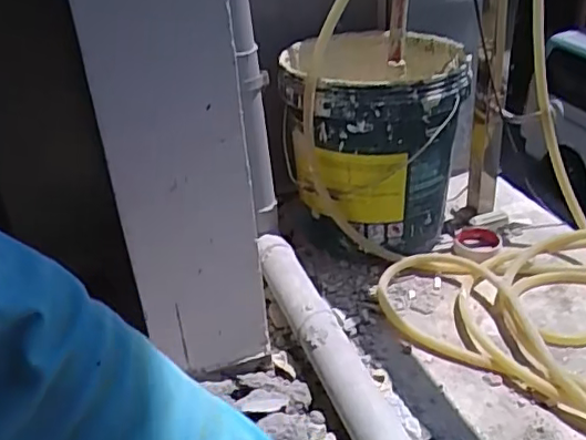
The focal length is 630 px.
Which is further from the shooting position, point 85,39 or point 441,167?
point 441,167

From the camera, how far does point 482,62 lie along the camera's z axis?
1059 mm

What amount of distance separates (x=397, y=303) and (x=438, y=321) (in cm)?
7.1

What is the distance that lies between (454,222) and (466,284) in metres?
0.21

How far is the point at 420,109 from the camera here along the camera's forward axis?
908 mm

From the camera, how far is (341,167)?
0.98 m

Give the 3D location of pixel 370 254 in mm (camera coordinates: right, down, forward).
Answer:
(128, 57, 1039)

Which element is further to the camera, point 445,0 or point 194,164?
point 445,0

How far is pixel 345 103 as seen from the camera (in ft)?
3.01

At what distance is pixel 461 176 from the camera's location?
131.6 cm

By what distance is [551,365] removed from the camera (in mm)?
827

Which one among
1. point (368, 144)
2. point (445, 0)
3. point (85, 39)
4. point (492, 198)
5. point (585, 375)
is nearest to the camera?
point (85, 39)

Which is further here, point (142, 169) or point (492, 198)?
point (492, 198)

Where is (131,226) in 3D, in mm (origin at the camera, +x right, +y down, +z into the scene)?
(-180, 8, 713)

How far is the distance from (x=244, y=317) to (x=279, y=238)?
0.22 metres

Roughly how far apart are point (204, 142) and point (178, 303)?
0.20 meters

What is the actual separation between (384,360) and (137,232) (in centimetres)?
38.9

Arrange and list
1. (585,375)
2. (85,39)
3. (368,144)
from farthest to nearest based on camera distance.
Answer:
(368,144) > (585,375) > (85,39)

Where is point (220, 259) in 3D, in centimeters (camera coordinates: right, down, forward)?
(-8.4, 4.7, 74.7)

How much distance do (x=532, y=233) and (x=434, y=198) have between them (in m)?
0.23

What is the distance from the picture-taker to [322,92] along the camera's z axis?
3.014 feet

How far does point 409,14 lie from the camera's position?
1078mm

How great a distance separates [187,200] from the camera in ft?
2.34
